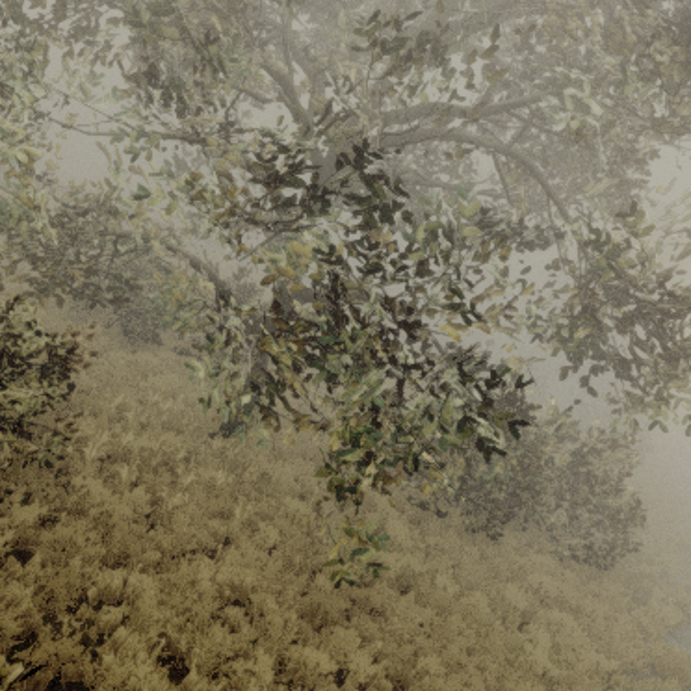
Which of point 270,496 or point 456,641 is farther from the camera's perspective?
point 270,496

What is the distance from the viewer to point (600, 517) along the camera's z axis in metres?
15.4

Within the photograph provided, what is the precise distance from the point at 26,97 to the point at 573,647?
38.7 ft

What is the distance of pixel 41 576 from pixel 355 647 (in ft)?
13.6

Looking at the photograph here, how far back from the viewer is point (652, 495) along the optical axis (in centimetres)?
2997

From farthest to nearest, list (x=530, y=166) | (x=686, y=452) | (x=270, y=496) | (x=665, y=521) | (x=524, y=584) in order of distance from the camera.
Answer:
(x=686, y=452), (x=665, y=521), (x=524, y=584), (x=270, y=496), (x=530, y=166)

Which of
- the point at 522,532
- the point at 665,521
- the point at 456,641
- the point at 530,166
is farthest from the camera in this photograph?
the point at 665,521

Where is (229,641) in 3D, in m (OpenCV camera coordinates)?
(-1.32, 3.40, 6.54)

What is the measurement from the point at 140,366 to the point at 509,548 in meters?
9.81

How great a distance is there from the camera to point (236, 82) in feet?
23.4

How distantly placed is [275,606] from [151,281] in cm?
1002

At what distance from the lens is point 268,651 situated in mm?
7169

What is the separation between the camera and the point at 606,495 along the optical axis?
50.3 feet

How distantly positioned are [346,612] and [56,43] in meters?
9.60

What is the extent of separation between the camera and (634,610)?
14306mm

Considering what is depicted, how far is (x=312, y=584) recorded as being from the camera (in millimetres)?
8786

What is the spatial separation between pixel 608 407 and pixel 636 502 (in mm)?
30474

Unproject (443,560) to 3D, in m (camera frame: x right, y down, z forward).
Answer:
(1.98, 4.37, 11.70)

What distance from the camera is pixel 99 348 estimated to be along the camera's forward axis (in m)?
14.5

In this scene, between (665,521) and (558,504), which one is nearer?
(558,504)

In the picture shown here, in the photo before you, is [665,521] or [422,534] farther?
[665,521]

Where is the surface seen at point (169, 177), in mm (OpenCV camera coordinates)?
(-2096, -1979, 7287)

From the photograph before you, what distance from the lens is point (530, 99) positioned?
10.2m
